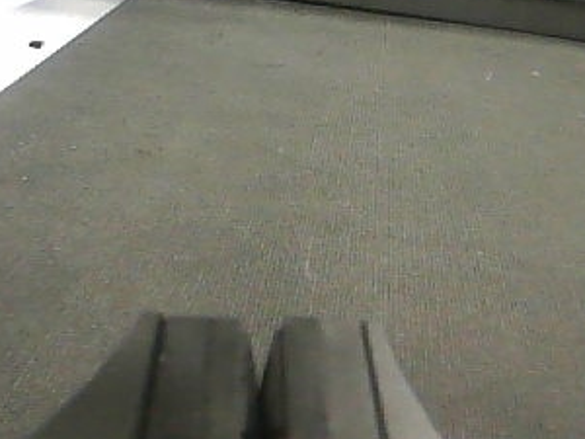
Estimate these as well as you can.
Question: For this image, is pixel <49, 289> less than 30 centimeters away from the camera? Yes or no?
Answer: no

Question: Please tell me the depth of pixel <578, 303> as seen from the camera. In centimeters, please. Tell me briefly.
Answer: Pixel <578, 303> has a depth from the camera of 46.7 centimeters.

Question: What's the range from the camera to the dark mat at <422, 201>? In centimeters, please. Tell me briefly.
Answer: From where the picture was taken, the dark mat at <422, 201> is about 57.2 centimeters away.

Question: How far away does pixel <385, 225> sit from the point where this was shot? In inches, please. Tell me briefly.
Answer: Pixel <385, 225> sits 21.1 inches from the camera.

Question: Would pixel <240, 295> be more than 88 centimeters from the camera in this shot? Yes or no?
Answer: no

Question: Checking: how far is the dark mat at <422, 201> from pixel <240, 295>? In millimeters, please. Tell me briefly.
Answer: As the crow flies, the dark mat at <422, 201> to pixel <240, 295> is 167 millimeters.

